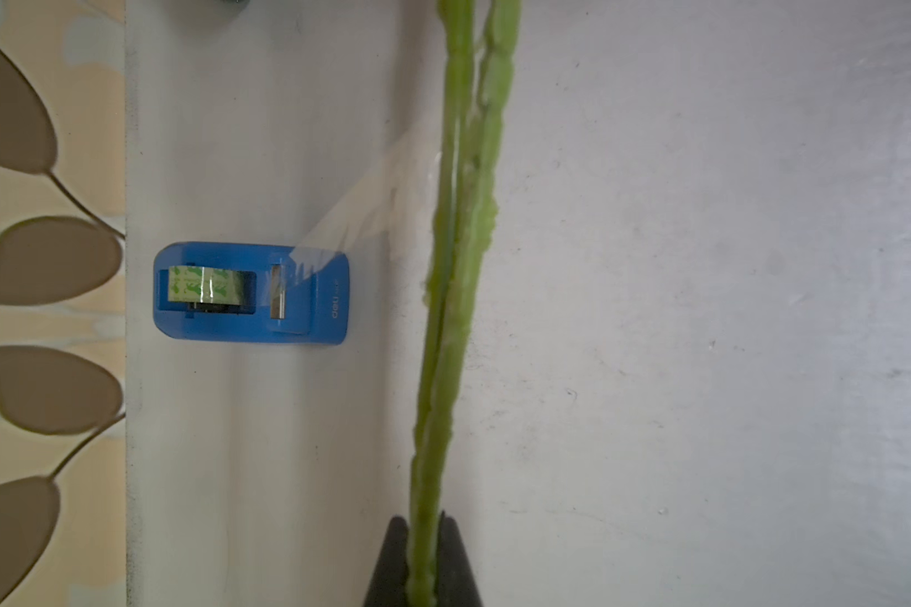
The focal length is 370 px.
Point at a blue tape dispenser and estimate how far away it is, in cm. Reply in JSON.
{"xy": [228, 291], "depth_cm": 20.4}
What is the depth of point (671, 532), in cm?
14.6
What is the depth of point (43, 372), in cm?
31.1
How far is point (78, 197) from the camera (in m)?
0.33
